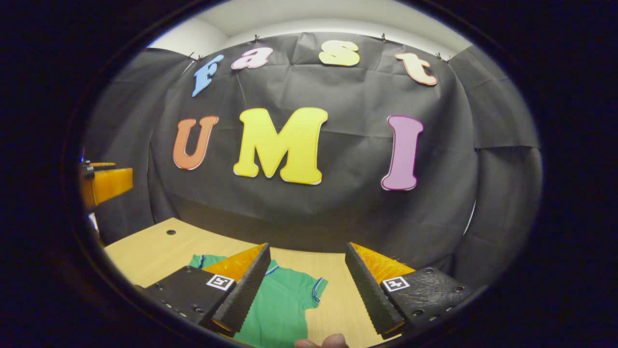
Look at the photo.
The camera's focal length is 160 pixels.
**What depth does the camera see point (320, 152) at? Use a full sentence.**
Point (320, 152) sits 52.5 centimeters from the camera.

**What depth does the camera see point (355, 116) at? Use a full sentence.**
Point (355, 116) sits 51.7 centimeters from the camera.

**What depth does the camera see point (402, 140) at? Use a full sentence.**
Point (402, 140) sits 48.2 centimeters from the camera.

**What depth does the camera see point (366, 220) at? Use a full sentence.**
Point (366, 220) sits 54.4 centimeters from the camera.

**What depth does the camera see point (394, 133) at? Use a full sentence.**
Point (394, 133) sits 47.8 centimeters from the camera.

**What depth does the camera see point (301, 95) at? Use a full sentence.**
Point (301, 95) sits 53.7 centimeters from the camera.

